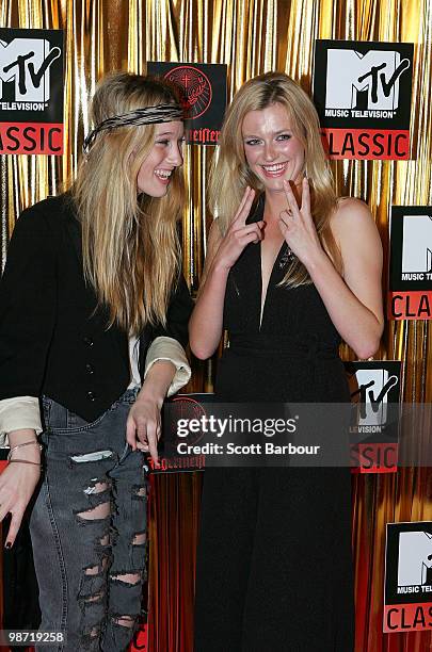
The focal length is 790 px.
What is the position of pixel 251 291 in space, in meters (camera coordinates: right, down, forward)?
(0.08, -0.08, 1.76)

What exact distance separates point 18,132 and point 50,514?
1126mm

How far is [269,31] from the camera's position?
7.18 ft

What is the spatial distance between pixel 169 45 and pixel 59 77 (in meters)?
0.31

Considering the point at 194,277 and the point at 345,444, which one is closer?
the point at 345,444

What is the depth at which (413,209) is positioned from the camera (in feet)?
7.57

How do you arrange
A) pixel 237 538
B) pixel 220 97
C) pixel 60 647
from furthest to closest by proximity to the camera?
1. pixel 220 97
2. pixel 237 538
3. pixel 60 647

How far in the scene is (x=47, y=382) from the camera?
143 centimetres

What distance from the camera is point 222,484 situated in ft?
5.70

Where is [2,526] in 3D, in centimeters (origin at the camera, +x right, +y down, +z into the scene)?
(-58, 55, 216)

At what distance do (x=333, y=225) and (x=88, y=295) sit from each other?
59 centimetres

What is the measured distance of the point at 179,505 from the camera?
234 cm

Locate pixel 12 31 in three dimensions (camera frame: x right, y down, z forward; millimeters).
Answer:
(-533, -771, 2068)

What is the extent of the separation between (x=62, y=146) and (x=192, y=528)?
1.16m

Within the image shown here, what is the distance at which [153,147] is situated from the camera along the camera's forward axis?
1.54 metres

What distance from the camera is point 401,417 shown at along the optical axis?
238 cm

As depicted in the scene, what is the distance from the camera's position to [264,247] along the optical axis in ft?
5.88

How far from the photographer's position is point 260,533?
1.69 m

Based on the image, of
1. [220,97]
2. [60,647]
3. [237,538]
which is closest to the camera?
[60,647]

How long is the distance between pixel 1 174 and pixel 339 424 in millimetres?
1128

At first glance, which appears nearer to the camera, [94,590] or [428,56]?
[94,590]

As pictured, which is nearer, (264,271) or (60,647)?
(60,647)

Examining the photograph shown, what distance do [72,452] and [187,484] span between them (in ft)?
3.11
